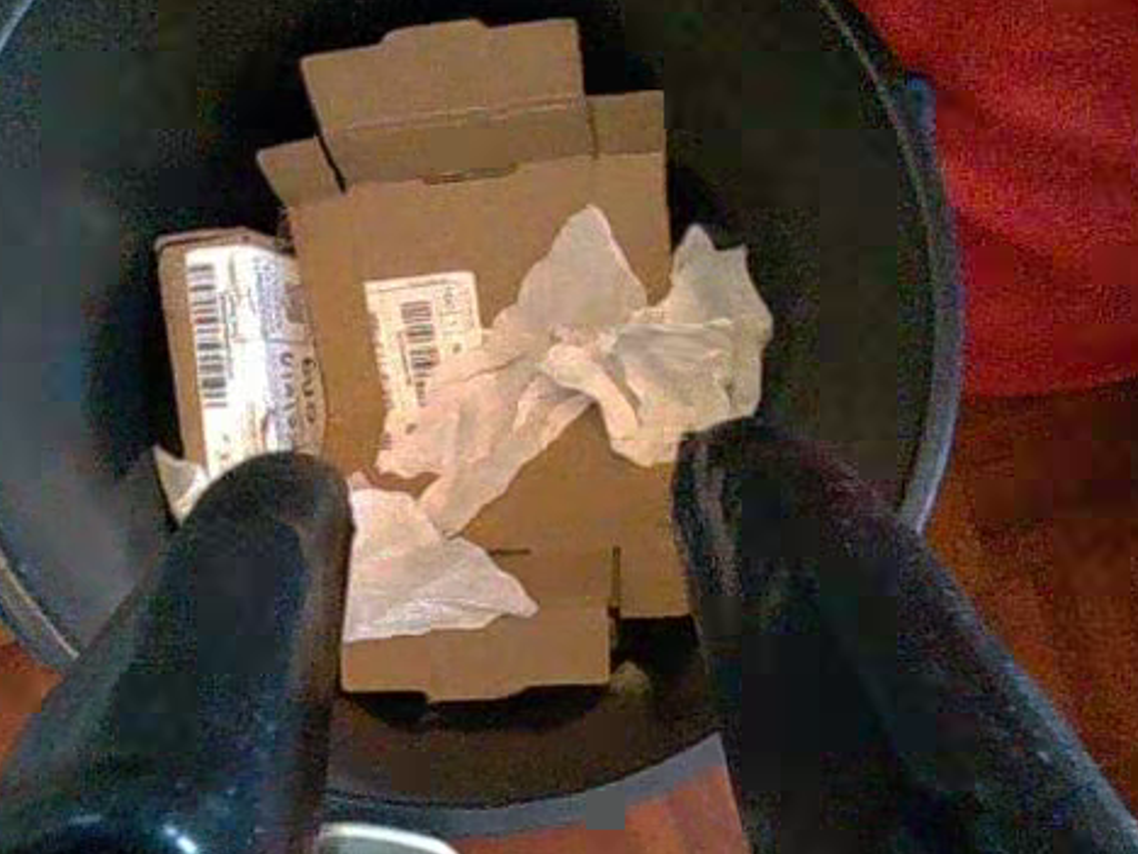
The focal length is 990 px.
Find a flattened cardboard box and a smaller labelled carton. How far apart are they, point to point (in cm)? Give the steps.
Flattened cardboard box: pixel (463, 244), depth ≈ 38.7 cm
Smaller labelled carton: pixel (244, 349), depth ≈ 35.7 cm
Offset across the image ≈ 9.1 cm
Depth offset = 38.7 - 35.7 = 3.0 cm
Distance = √(offset across the image² + depth offset²) = √(9.1² + 3.0²) = 9.6 cm
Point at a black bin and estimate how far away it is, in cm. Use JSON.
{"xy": [874, 193], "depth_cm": 30.5}
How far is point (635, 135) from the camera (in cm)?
38.2
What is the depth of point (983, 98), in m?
0.288
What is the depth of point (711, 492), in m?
0.090
